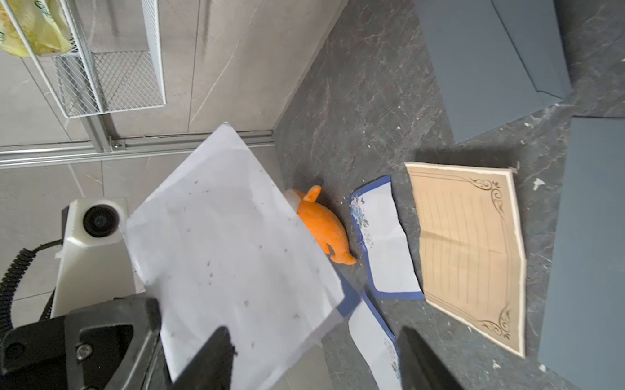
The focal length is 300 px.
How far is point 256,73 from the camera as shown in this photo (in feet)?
2.079

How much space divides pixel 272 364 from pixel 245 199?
71mm

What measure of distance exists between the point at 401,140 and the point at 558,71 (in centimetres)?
19.6

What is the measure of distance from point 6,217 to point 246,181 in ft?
2.494

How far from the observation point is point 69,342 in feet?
0.566

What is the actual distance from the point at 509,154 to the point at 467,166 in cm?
4.8

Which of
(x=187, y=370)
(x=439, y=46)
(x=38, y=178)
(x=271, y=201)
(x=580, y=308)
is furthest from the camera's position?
(x=38, y=178)

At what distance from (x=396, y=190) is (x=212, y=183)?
33.0cm

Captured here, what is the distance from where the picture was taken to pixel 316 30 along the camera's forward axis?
1.826 feet

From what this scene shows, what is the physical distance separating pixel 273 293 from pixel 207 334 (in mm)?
34

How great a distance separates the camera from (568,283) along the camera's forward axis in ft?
0.877

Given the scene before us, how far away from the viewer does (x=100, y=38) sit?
18.03 inches

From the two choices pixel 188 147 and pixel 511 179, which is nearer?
pixel 511 179

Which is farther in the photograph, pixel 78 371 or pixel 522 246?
pixel 522 246

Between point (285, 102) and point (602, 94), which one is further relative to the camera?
point (285, 102)

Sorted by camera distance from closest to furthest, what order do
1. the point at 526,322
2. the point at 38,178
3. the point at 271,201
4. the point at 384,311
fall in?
1. the point at 271,201
2. the point at 526,322
3. the point at 384,311
4. the point at 38,178

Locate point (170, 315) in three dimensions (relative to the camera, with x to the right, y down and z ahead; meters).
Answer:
(-0.066, 0.052, 0.148)

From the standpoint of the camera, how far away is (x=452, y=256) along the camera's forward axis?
0.372 meters

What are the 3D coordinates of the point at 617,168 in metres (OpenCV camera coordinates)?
(0.231, -0.019, 0.222)

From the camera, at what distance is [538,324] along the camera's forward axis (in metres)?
0.298

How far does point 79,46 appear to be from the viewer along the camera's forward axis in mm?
318

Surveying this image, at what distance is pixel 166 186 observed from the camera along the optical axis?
0.174m

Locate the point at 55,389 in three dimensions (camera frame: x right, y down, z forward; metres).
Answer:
(-0.135, 0.095, 0.170)
